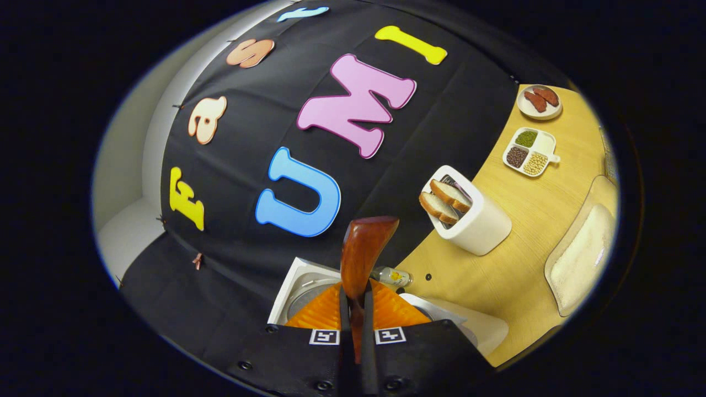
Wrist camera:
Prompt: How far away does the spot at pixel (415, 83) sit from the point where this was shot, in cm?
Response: Estimated at 43.2 centimeters.

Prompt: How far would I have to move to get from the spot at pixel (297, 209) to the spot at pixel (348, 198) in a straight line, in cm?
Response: Best guess: 20.3 centimeters.

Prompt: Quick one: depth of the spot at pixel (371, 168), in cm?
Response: Around 57.9 centimeters.

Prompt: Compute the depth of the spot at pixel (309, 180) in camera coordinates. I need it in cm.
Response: 60.3 centimeters from the camera.

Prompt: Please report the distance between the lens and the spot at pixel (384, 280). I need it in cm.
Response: Maybe 52.0 centimeters.

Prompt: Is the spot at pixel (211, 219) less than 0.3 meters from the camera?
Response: No

